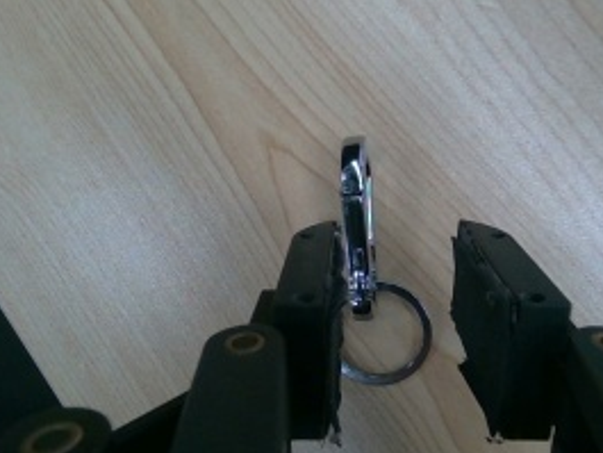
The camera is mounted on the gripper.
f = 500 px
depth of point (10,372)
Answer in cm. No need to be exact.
17
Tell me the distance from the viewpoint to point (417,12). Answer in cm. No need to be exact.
14
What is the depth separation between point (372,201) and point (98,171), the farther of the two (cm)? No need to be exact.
2
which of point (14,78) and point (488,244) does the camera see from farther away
point (14,78)
